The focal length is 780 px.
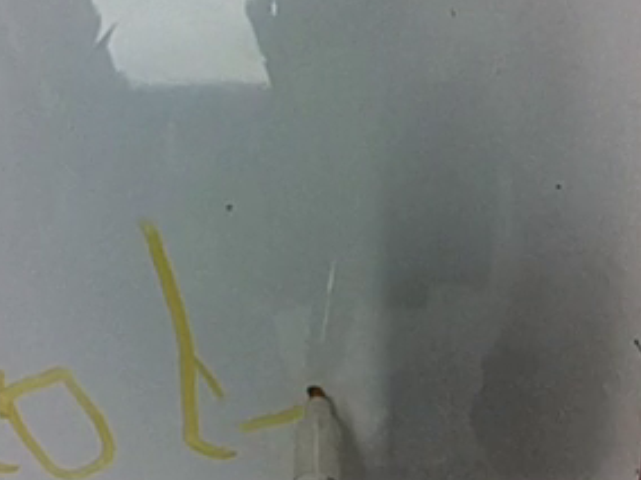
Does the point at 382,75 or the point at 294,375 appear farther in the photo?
the point at 294,375

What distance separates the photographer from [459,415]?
15.3cm

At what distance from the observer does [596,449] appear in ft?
0.508

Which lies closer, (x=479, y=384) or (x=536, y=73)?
(x=536, y=73)

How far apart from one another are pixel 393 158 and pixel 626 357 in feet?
0.205

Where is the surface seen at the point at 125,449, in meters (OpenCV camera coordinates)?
(-0.042, 0.045, 0.160)

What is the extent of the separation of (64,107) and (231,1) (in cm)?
3.7

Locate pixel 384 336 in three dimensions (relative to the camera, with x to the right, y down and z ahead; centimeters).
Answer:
(1.2, 1.9, 14.8)

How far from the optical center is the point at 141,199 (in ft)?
0.462

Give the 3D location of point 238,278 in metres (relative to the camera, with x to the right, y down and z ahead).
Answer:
(-0.015, 0.007, 0.145)

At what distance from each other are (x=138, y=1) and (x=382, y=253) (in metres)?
0.063

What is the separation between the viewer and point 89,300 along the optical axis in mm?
149

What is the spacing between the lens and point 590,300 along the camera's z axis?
14.3cm

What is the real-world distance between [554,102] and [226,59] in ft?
0.188

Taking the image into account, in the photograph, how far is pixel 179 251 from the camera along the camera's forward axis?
0.472ft

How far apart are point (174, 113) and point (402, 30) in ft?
0.139

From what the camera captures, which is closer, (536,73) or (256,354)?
(536,73)

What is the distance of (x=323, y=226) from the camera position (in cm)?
14.1

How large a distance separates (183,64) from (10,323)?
0.216ft

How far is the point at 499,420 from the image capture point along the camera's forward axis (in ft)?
0.502

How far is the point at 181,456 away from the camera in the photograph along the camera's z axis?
6.28 inches
